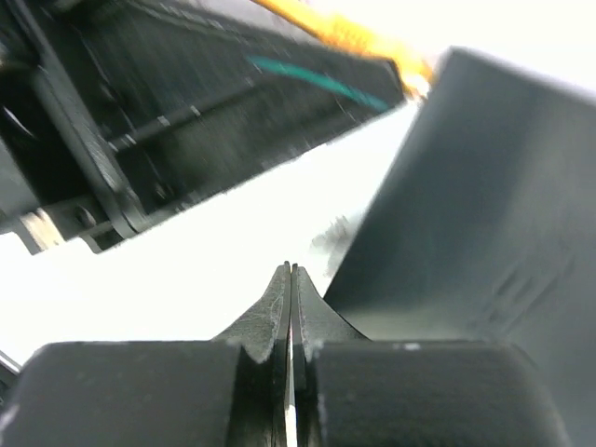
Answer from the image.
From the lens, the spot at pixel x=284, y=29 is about 12.5 cm away.
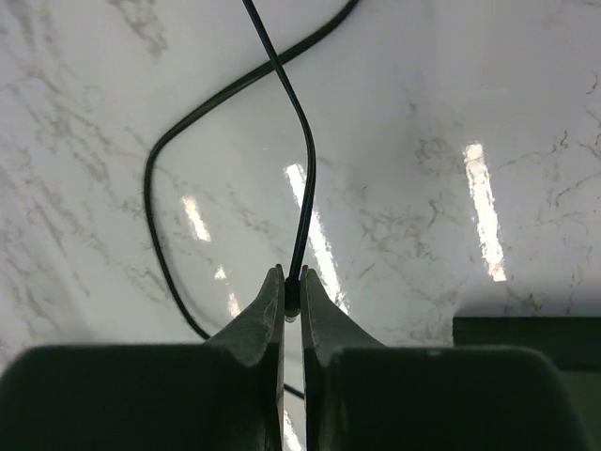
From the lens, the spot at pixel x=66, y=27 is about 20.7 cm away.
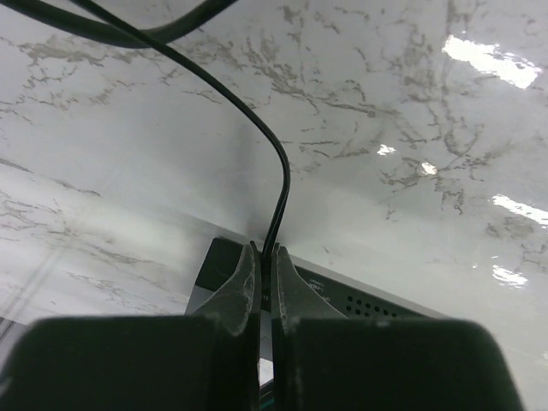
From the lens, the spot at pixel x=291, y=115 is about 9.6 cm away.
